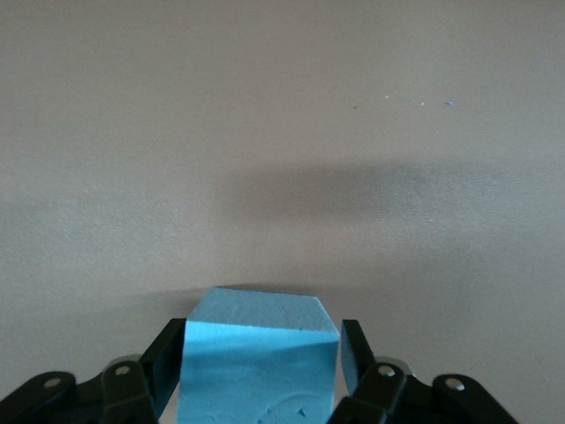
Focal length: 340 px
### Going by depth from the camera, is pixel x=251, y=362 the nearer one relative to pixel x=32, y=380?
Nope

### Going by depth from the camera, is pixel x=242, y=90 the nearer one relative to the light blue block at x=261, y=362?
Nope

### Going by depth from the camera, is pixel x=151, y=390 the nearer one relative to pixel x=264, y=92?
Yep

